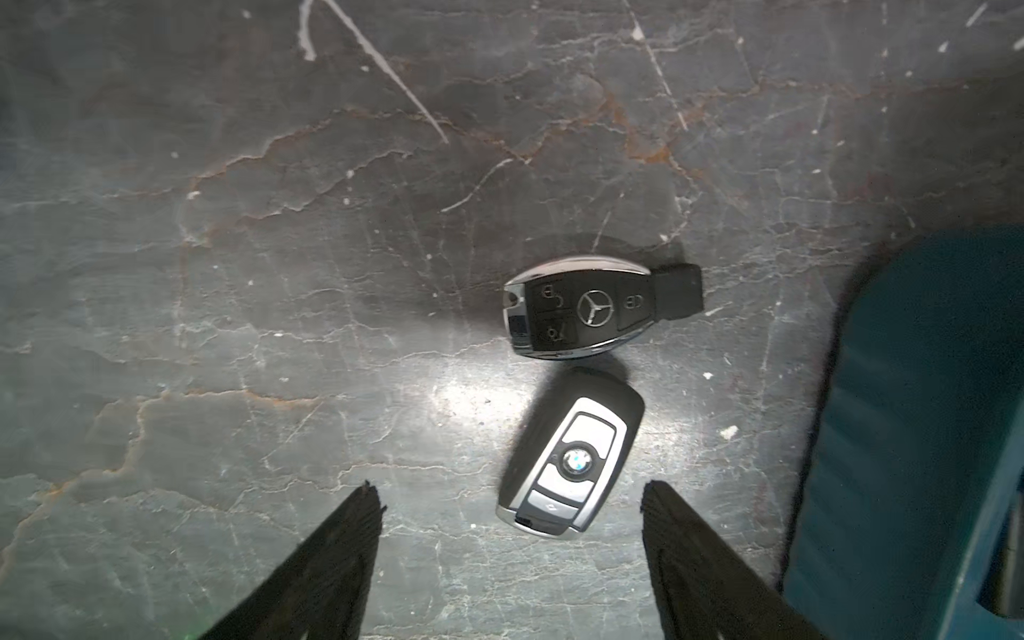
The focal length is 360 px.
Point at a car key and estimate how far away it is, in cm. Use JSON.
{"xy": [581, 303], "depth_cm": 13.1}
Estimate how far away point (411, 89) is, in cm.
13.1
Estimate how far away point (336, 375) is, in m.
0.154
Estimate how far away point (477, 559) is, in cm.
17.2
